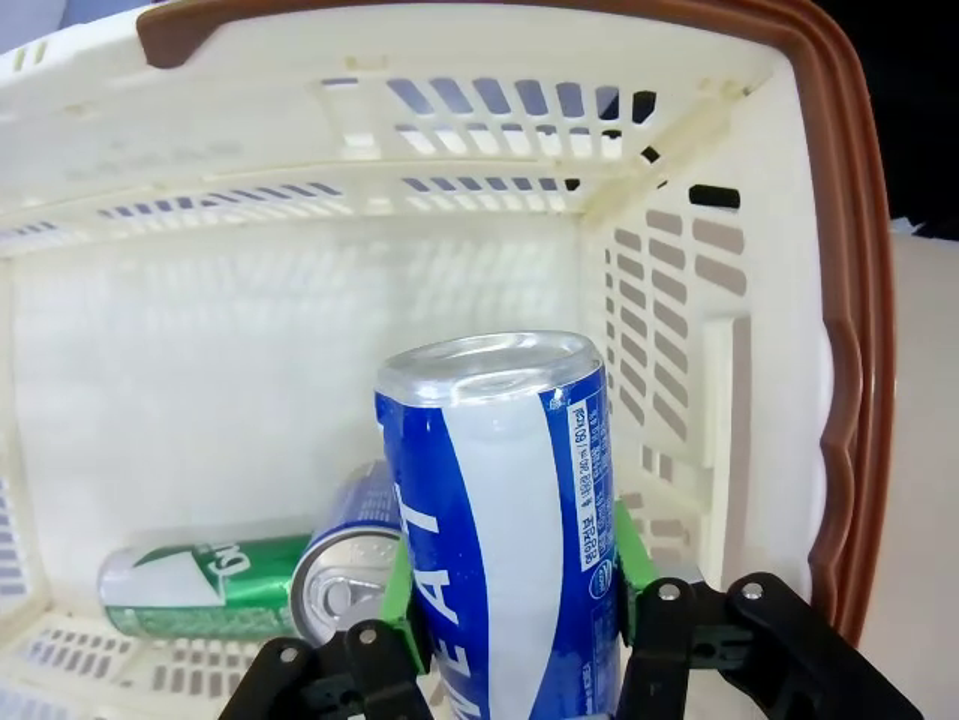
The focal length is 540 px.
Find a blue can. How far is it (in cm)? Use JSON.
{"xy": [502, 512], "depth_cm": 10.1}
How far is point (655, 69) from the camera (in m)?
0.111
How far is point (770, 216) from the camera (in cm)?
11.2
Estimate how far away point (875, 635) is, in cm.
33.0
